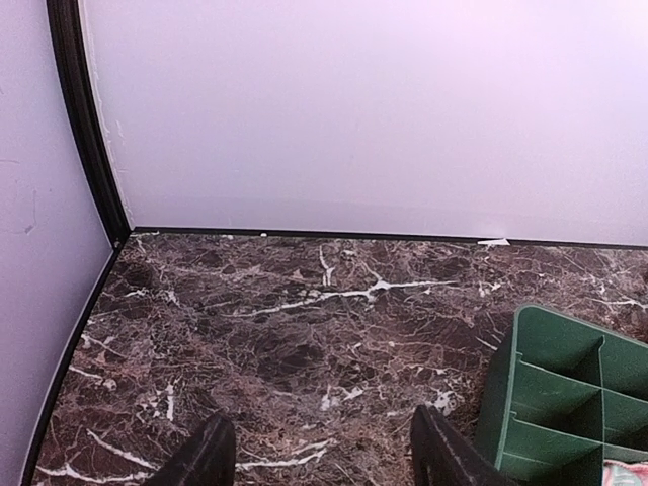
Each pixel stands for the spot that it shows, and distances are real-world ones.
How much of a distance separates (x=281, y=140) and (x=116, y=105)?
0.743 ft

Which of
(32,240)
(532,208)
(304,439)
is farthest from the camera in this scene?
(532,208)

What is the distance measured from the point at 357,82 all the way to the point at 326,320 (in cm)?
27.3

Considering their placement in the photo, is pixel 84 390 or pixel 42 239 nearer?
pixel 84 390

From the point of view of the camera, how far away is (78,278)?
40.6 cm

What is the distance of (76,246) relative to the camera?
40.6 centimetres

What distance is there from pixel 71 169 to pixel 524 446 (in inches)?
23.98

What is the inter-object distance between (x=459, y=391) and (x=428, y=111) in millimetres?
323

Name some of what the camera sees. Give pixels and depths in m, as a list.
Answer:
- green tray (567,395): 0.254 m
- marble table (284,334): 0.360 m

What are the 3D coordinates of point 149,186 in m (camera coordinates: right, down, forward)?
(-0.239, -0.083, 0.457)

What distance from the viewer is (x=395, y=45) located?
340 millimetres

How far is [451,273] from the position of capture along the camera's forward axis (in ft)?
1.44

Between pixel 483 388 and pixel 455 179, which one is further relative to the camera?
pixel 455 179

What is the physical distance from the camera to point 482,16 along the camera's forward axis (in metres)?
0.31

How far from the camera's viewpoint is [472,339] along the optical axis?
362 mm

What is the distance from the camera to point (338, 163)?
1.445 feet

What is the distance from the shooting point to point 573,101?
0.36 metres

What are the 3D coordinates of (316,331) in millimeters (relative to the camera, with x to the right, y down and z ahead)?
(1, 93, 366)
